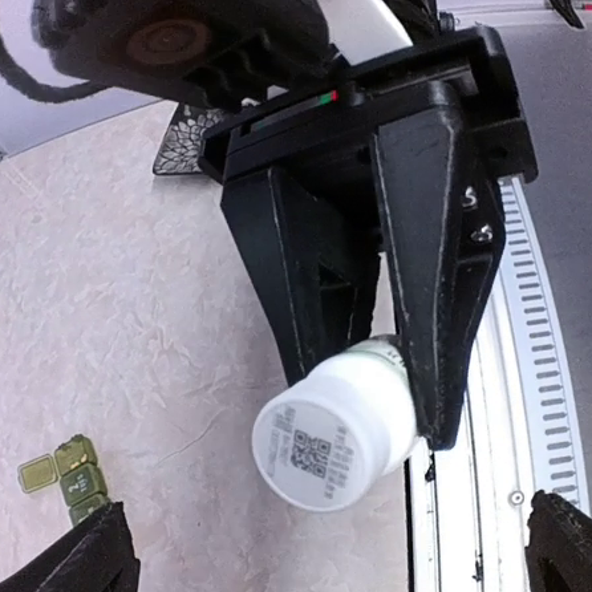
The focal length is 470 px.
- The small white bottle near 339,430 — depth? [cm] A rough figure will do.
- 8 centimeters
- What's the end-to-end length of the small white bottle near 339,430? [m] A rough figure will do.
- 0.04 meters
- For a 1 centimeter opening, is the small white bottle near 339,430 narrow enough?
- No
